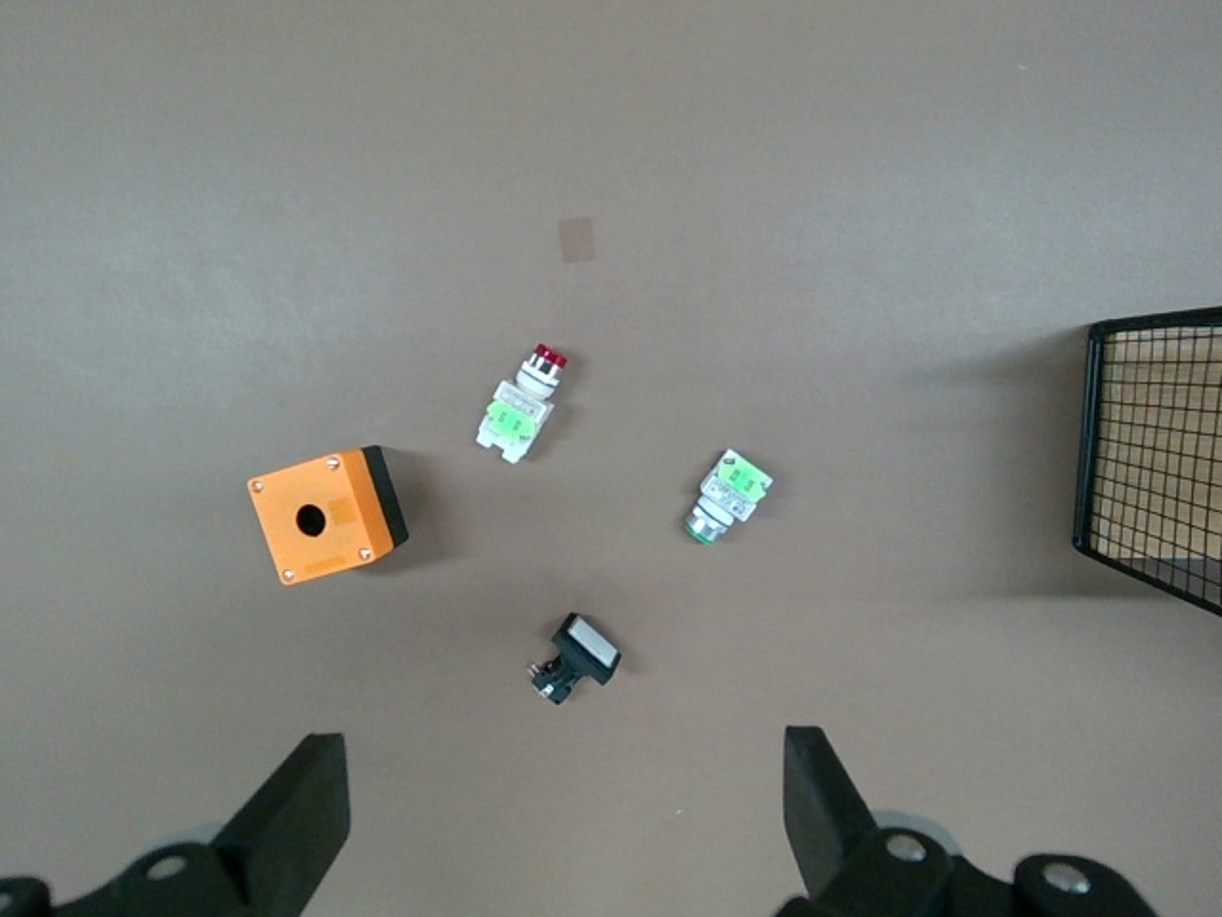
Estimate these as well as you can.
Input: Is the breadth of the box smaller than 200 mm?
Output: Yes.
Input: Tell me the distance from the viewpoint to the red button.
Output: 510 mm.
